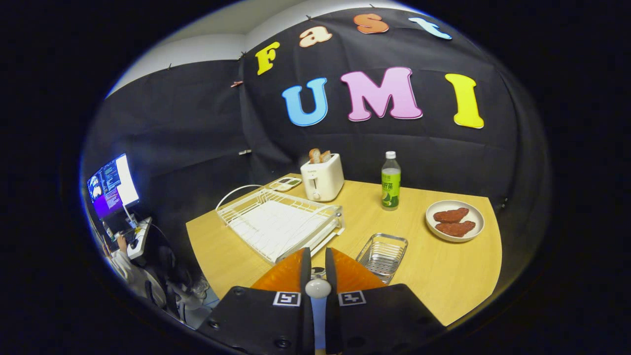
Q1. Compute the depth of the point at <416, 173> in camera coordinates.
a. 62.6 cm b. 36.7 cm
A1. a

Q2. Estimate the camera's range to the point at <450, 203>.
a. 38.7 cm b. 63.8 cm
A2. a

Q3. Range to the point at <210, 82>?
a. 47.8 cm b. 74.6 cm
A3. b

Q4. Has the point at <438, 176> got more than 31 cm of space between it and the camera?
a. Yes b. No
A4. a

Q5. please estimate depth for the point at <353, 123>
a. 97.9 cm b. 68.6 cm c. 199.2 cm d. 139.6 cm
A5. b

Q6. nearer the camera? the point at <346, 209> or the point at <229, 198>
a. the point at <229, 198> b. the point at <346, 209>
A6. b

